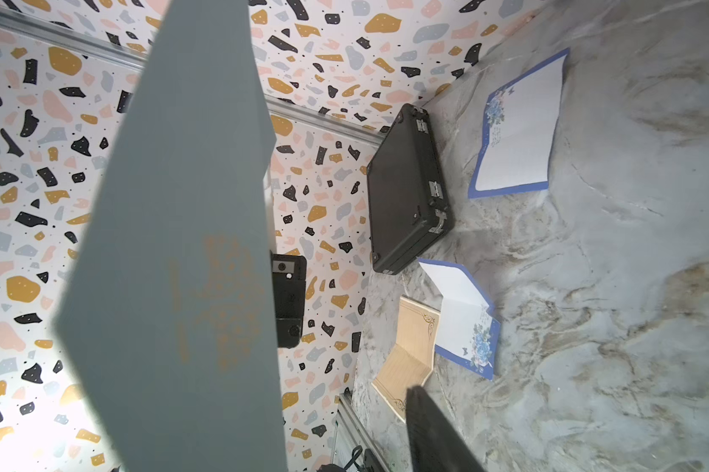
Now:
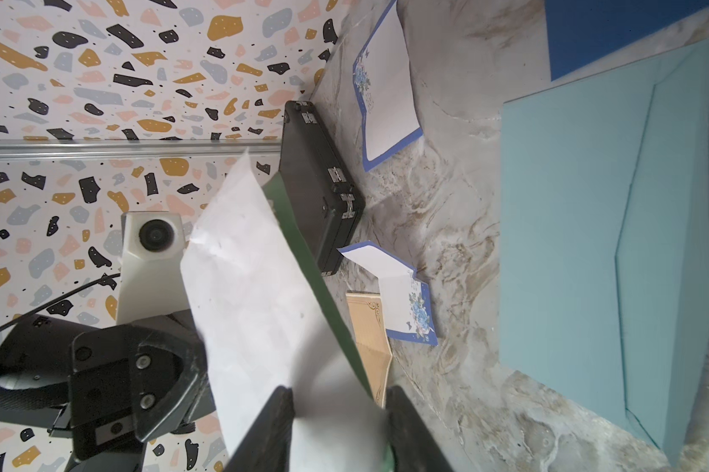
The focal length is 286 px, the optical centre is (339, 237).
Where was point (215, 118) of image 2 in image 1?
[332, 95]
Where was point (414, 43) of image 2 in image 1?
[571, 103]
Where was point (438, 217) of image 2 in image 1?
[535, 269]
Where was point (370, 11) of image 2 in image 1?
[530, 52]
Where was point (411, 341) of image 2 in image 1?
[461, 365]
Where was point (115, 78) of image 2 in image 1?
[270, 39]
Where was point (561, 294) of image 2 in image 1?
[651, 389]
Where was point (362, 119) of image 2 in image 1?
[481, 148]
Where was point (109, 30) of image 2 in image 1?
[288, 0]
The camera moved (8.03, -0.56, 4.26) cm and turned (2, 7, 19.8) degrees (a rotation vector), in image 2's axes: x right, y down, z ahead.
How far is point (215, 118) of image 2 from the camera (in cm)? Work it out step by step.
In image 1: (332, 95)
Lens distortion: small, but non-square pixels can throw off triangulation
Depth by eye ~ 67.0 cm
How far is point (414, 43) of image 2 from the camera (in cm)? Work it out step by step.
In image 1: (571, 103)
Lens distortion: small, but non-square pixels can throw off triangulation
Depth by eye ~ 32.8 cm
